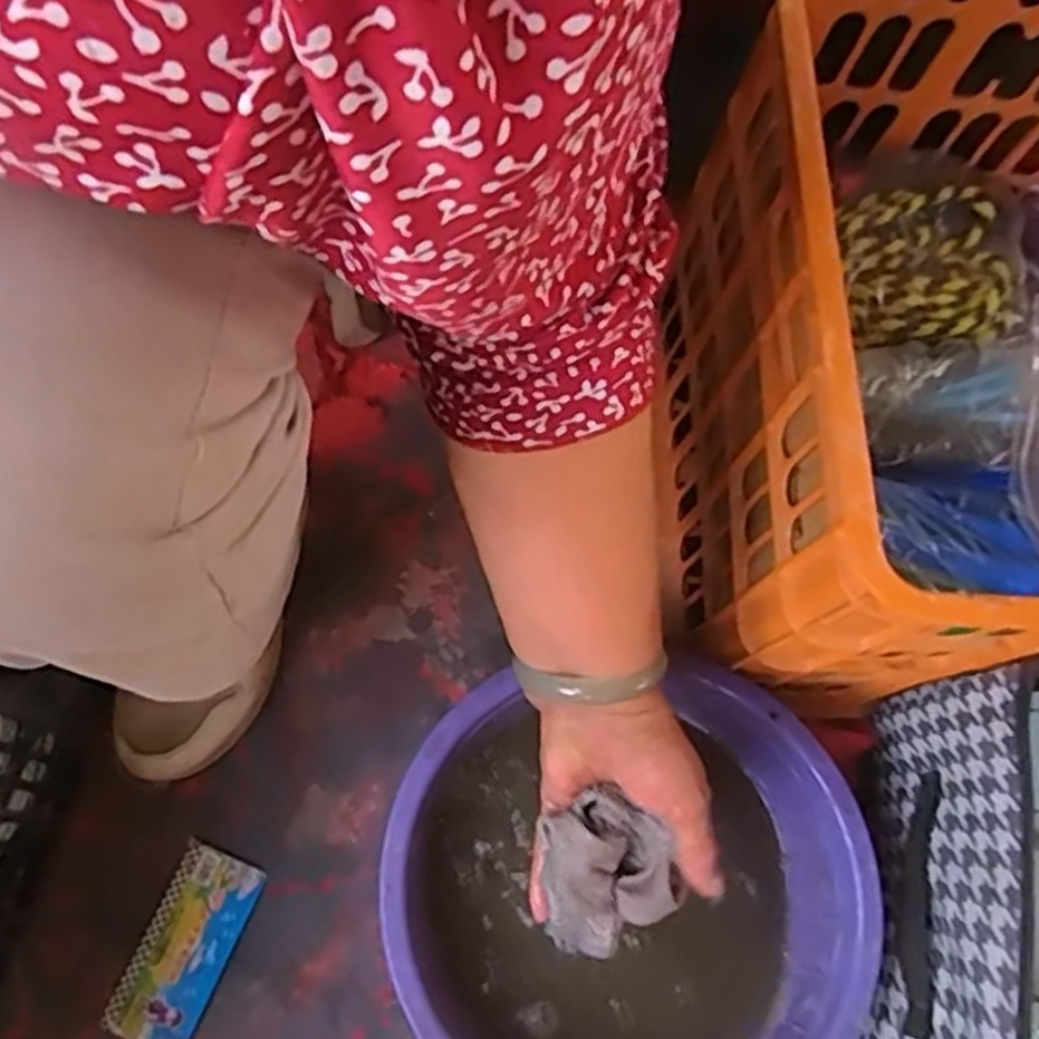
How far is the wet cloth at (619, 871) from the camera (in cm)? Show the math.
Edges: (605, 784), (605, 959)
Actual span: about 9.0 cm
Span in pixels = 959 - 784 = 175 px
Focal length: about 880 px
Distance from the camera = focal length * actual span / span in pixels = 880 * 9.0 / 175 = 45.3 cm
